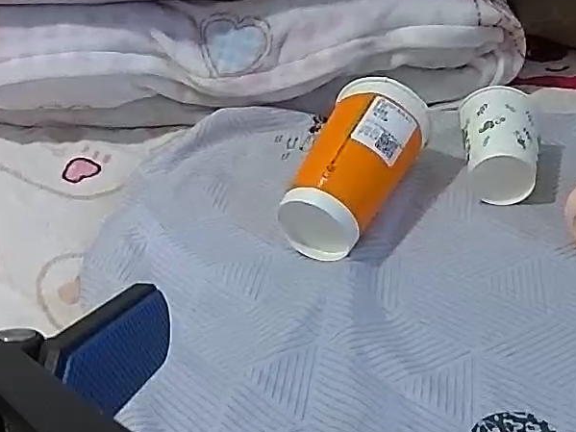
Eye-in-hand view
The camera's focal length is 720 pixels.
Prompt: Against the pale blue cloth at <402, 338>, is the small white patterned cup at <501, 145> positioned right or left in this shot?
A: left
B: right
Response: B

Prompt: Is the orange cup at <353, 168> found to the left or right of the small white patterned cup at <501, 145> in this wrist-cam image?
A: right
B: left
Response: B

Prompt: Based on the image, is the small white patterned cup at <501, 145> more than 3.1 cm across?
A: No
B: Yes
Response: B

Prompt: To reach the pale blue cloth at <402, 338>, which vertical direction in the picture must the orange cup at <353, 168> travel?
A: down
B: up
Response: A

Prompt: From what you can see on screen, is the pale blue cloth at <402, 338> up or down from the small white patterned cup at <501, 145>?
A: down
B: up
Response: A

